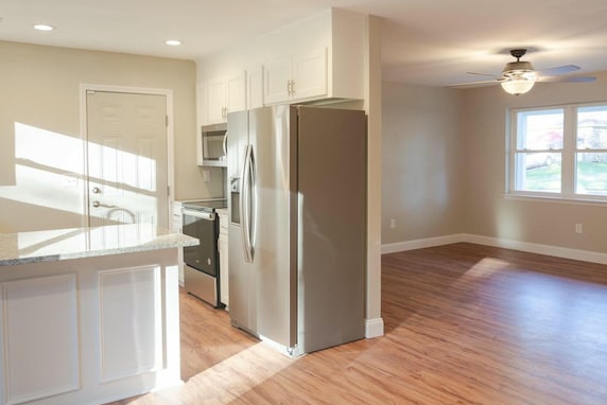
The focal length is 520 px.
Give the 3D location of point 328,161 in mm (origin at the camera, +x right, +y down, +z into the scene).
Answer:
(174, -284, 3593)

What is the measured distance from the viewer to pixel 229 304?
419cm

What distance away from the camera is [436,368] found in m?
3.39

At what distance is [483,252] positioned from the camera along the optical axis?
731 centimetres

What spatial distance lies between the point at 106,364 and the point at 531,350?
284cm

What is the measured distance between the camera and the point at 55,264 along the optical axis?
8.75ft

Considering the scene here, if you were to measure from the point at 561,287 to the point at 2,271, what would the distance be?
510cm

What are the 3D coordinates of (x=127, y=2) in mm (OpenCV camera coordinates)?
(-1180, -1344, 3468)

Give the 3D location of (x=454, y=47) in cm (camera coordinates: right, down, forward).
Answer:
(144, -148, 491)

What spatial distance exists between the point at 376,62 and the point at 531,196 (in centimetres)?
453

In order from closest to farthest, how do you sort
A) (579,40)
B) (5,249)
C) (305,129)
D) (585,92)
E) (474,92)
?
(5,249), (305,129), (579,40), (585,92), (474,92)

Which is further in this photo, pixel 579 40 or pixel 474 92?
pixel 474 92

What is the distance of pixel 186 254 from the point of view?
5.16 m

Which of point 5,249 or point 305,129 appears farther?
point 305,129

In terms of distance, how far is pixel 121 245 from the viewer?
2.76 m

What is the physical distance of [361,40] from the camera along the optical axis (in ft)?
12.3

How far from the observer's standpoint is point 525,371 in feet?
10.9

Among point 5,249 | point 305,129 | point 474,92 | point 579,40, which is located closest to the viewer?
point 5,249

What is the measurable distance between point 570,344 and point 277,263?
225cm

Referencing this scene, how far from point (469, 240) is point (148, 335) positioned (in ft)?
20.5

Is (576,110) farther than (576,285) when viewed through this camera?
Yes

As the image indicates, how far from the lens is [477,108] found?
7.91 meters

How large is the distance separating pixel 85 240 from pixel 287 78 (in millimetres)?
1977
